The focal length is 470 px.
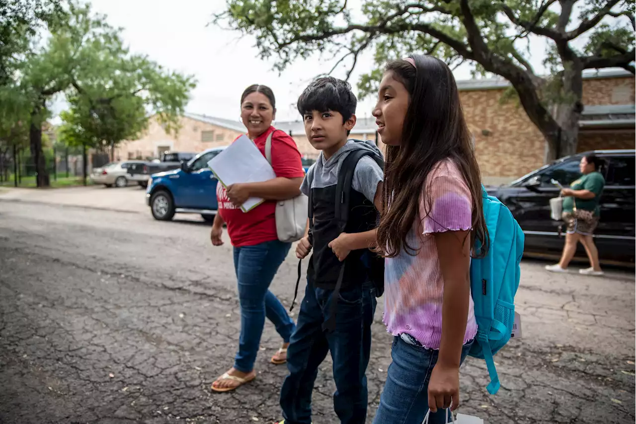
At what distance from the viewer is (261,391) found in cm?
305

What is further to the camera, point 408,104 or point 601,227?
point 601,227

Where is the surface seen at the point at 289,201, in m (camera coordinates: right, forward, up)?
(-0.17, 2.92, 0.07)

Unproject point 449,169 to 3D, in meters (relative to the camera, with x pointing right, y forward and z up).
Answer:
(0.38, 1.38, 0.12)

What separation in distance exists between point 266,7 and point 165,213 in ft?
19.6

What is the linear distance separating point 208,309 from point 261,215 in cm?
220

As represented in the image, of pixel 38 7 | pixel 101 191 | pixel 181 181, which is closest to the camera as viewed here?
pixel 38 7

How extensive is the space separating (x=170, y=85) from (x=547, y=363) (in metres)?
27.9

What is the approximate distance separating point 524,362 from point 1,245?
25.9ft

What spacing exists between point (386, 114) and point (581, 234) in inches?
263

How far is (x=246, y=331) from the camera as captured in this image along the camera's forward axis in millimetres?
2982

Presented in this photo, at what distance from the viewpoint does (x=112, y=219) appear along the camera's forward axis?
11977 mm

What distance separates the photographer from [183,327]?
421 centimetres

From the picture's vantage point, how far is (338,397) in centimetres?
211

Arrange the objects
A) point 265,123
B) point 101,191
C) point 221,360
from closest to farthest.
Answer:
point 265,123 < point 221,360 < point 101,191

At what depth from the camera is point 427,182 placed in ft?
4.56

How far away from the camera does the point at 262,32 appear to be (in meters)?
13.0

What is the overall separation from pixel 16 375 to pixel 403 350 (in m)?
3.00

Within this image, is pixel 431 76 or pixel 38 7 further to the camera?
pixel 38 7

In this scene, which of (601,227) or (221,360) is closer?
(221,360)

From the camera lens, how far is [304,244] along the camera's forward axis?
2279 millimetres

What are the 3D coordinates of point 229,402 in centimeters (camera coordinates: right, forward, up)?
(-55, 292, -118)

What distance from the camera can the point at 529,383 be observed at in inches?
129
